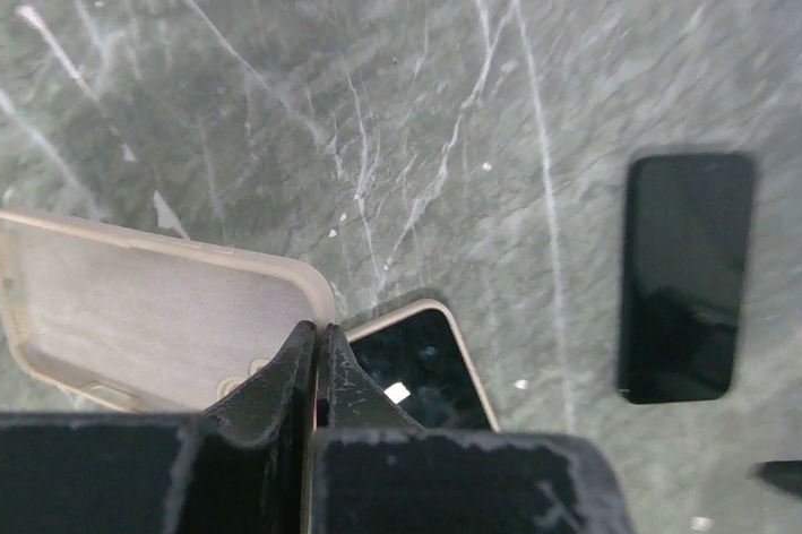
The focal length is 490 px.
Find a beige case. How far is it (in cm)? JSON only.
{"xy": [141, 356], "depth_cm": 20.6}
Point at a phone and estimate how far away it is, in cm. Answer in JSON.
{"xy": [688, 189], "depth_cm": 27.1}
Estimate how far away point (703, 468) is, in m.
0.310
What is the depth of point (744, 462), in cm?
31.0
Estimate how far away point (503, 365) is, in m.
0.291
